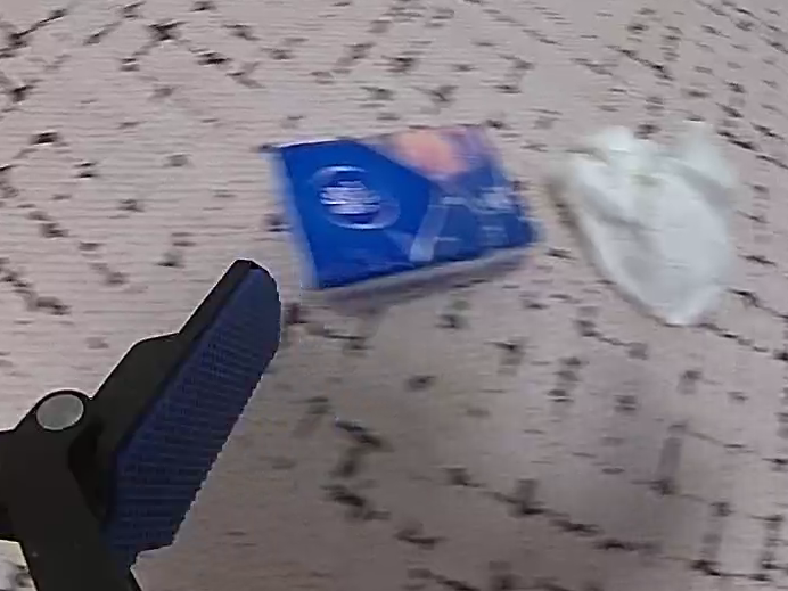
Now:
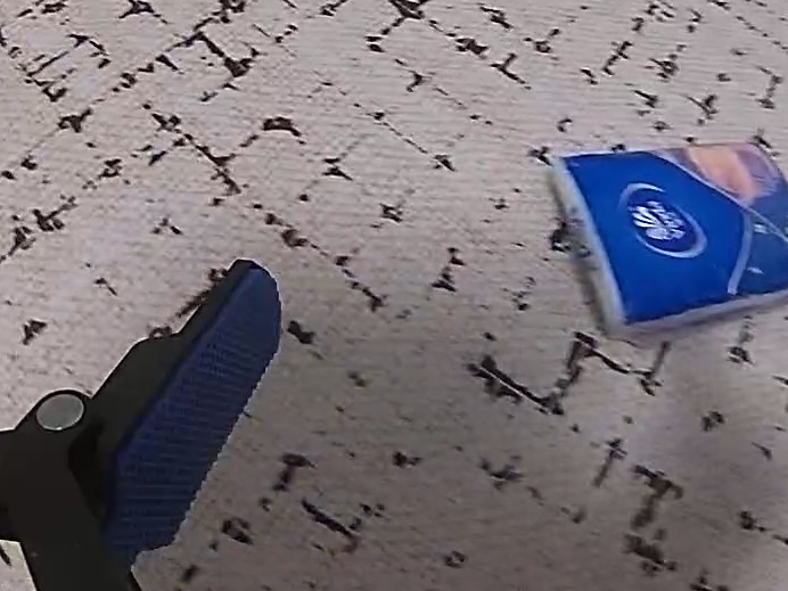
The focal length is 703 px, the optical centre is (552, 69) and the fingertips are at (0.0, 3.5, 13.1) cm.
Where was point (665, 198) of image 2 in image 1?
[364, 178]
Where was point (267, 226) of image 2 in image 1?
[31, 221]
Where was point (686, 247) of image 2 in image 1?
[374, 220]
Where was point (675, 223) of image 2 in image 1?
[372, 199]
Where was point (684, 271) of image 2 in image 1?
[371, 241]
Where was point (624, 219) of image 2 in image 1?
[314, 198]
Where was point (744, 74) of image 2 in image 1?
[488, 63]
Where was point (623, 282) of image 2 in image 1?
[316, 254]
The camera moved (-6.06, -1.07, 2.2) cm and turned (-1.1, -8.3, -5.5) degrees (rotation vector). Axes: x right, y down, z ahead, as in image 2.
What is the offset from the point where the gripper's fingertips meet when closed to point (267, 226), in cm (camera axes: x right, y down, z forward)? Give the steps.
In image 1: (31, 221)
Lens distortion: too large to triangulate
Estimated depth ≈ 15.9 cm
Right of the camera ≈ -7.0 cm
Down from the camera ≈ 3.8 cm
Offset = (right, down, depth) − fingertips = (-7.0, 3.8, 15.9) − (0.0, 3.5, 13.1) = (-7.0, 0.3, 2.8) cm
Would closing now pinch that exact spot? no
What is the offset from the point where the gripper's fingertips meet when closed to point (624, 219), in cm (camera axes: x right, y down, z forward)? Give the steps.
In image 1: (314, 198)
Lens distortion: small
Without the rotation = (314, 198) rotated by (1.1, 8.3, 5.5) degrees = (413, 162)
Disparity in x = 413 − 624 = -211 px
Pixels from centre = 413 − 552 = -139 px
Depth = (focal length × move right − pixels from centre × move ahead) / disparity = (703 × (-6.06) − (-139) × 2.2) / (-211) = (-4260.18 − (-305.8)) / (-211) = -3954.38 / (-211) = 18.7 cm
Right of the camera = (x − centre x) × depth / focal length = (624 − 552) × 18.7 / 703 = 1.9 cm
Down from the camera = (y − centre y) × depth / focal length = (219 − 69) × 18.7 / 703 = 4.0 cm
Offset = (right, down, depth) − fingertips = (1.9, 4.0, 18.7) − (0.0, 3.5, 13.1) = (1.9, 0.5, 5.6) cm
Would closing now pinch that exact spot? no
